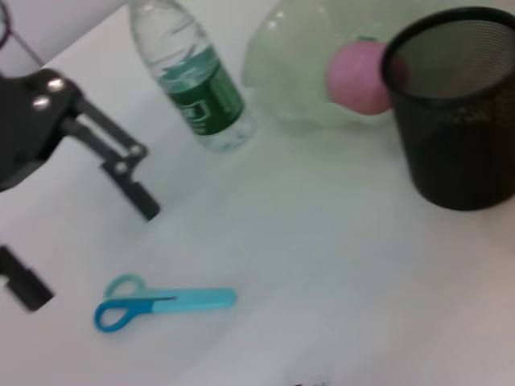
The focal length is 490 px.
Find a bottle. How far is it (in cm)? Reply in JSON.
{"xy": [178, 52], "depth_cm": 39.3}
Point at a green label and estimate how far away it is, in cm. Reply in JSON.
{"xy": [210, 106], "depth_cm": 42.6}
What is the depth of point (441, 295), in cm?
30.5
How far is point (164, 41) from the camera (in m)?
0.388
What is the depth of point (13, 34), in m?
0.754
